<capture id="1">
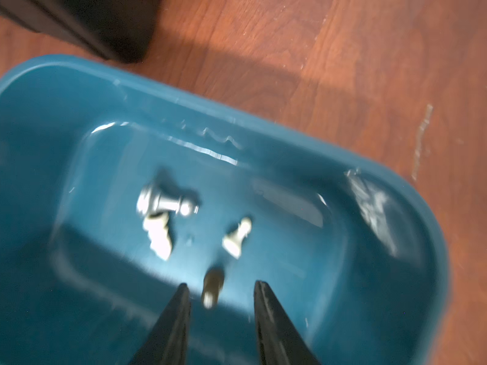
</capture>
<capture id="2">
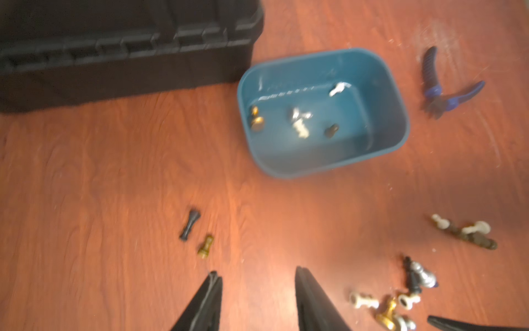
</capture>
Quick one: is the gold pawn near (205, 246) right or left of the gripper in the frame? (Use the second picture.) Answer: left
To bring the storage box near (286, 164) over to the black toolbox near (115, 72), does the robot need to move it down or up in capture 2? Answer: up
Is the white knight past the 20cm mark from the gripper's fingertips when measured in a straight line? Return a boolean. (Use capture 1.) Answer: False
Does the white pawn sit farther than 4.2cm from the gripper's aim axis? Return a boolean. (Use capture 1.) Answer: False
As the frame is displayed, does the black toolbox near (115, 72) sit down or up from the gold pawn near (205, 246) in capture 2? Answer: up
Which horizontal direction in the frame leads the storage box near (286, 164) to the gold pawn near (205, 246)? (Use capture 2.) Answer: left
